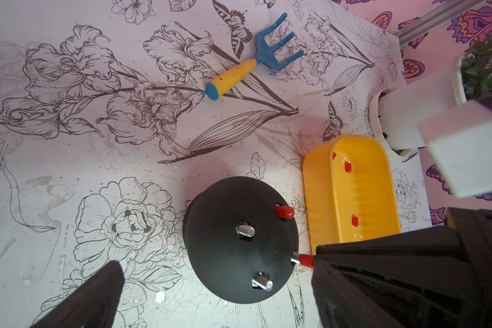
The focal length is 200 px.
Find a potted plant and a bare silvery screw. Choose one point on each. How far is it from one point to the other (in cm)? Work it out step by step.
Potted plant: at (410, 106), depth ≈ 41.1 cm
Bare silvery screw: at (260, 281), depth ≈ 15.4 cm
Difference in the image plane ≈ 42.4 cm
Depth difference = 41.1 − 15.4 = 25.7 cm
Distance = √(difference in the image plane² + depth difference²) = √(42.4² + 25.7²) = 49.6 cm
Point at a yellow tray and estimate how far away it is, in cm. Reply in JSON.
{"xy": [343, 195], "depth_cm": 38.8}
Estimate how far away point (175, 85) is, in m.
0.271
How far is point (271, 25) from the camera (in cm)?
37.1
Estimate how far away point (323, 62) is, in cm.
42.5
